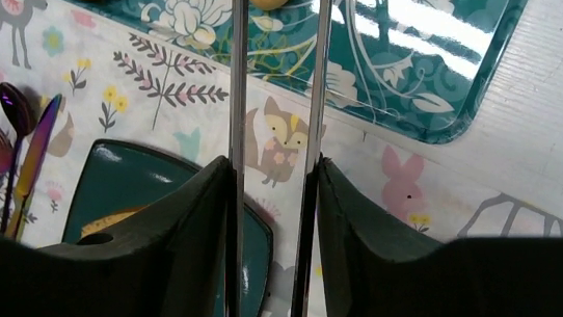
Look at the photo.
**Question:** By the rule that equal-sized things look smaller with distance, which of two equal-sized objects at these positions would seem smallest, the thin metal utensil at (234, 216) or the knife at (31, 167)?
**Answer:** the knife

**Question:** Working rightmost-first in the camera view, which should be grasped before the other, the thin metal utensil at (234, 216) or the fork at (3, 152)?
**Answer:** the thin metal utensil

**Question:** To approach the fork at (3, 152) from the side away from the thin metal utensil at (234, 216), do I come in from the left or right, in the camera view?
**Answer:** left

